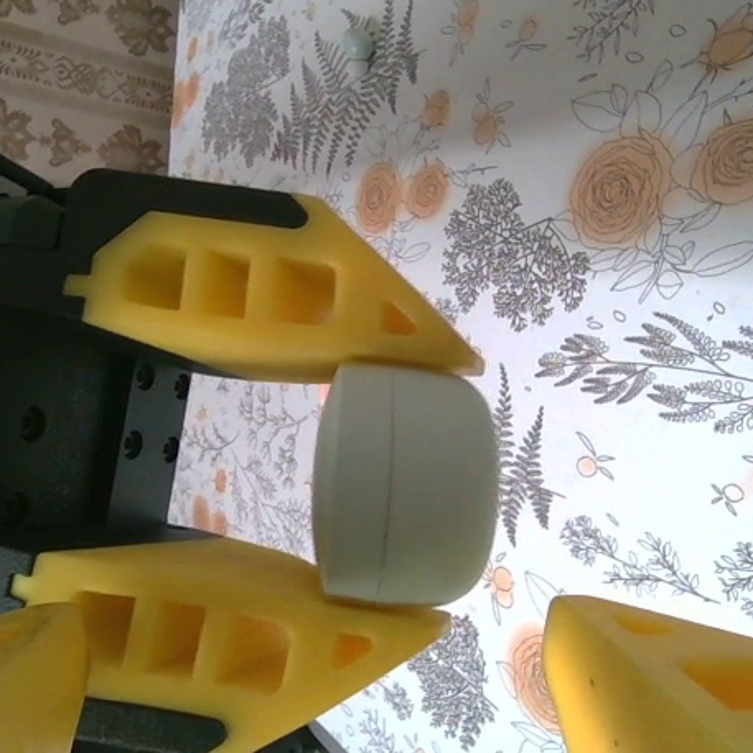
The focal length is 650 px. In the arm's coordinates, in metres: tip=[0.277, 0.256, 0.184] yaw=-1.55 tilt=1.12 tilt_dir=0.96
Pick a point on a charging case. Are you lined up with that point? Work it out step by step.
Charging case: at (411, 485)
Where the gripper would land if lowered vertically: (316, 628)
Gap right in the picture ~ 0.013 m
Gap up in the picture ~ 0.021 m
Picture right, in the arm's axes = (cos(yaw), sin(yaw)) = (cos(-1.55), sin(-1.55)) = (0.021, -1.000)
Picture up, in the arm's axes = (-sin(yaw), cos(yaw)) = (1.000, 0.021)
Move = gap right * picture right + gap up * picture up = 0.013 * (0.021, -1.000) + 0.021 * (1.000, 0.021) = (0.021, -0.013) m
New position = tip + move = (0.277, 0.256) + (0.021, -0.013) = (0.298, 0.243) m
Distance to move = sqrt(0.021**2 + (-0.013)**2) = 0.025 m
Lined up (within 0.02 m)? 0.025 >= 0.02, so no
